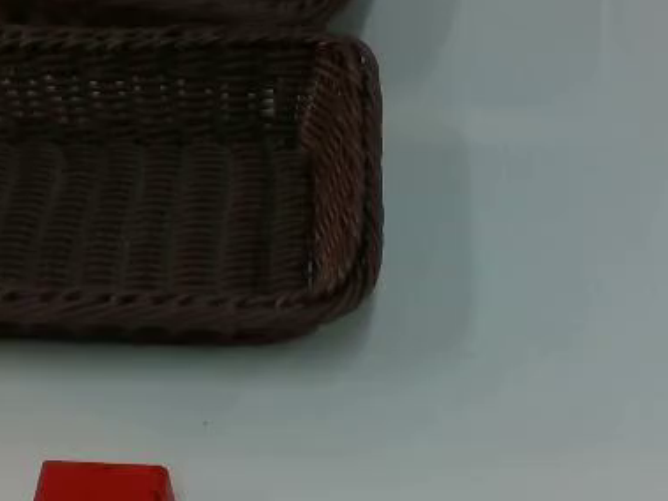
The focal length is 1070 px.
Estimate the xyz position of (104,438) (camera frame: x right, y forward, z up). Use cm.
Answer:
(-10.0, 46.0, -8.2)

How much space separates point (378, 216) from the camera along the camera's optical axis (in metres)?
0.471

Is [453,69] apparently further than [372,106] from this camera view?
Yes

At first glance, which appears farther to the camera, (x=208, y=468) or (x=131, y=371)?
(x=131, y=371)

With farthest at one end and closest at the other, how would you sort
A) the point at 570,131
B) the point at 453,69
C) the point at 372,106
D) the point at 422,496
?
1. the point at 453,69
2. the point at 570,131
3. the point at 372,106
4. the point at 422,496

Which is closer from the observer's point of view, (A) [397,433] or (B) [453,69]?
(A) [397,433]

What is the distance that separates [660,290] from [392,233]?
0.130m

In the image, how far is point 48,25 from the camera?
61.6cm

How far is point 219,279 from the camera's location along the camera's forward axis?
508 millimetres

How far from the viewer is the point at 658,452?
17.95 inches

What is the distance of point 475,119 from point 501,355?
170mm

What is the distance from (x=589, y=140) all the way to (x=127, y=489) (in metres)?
0.336

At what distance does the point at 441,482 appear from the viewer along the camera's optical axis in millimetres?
445

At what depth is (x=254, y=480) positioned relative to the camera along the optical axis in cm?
44.5

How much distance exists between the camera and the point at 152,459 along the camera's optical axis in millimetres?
452

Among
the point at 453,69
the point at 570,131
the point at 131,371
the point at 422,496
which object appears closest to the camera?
the point at 422,496

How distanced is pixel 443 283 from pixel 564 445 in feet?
0.342

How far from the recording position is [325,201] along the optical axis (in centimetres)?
52.4

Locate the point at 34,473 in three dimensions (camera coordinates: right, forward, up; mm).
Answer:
(-128, 447, -95)

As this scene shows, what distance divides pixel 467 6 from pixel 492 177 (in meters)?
0.158

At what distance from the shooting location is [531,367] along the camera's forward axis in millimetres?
488

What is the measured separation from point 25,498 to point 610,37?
43.3 cm

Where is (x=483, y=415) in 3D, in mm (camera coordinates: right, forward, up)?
(65, 469, -72)
